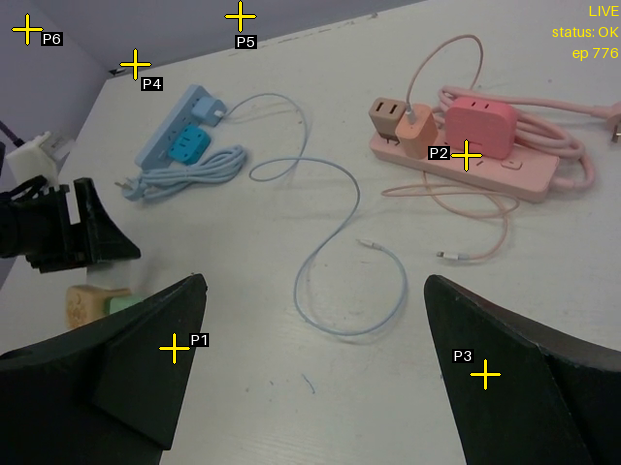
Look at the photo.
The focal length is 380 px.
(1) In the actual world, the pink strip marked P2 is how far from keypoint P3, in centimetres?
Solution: 34.9cm
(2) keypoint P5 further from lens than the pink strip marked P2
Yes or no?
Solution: yes
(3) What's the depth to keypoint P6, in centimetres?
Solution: 76.7cm
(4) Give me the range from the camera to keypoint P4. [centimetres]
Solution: 87.6cm
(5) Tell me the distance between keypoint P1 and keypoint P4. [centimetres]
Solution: 95.5cm
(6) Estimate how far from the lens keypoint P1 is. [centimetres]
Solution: 11.8cm
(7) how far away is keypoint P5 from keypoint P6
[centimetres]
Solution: 45.0cm
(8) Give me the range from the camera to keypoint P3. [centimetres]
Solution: 9.6cm
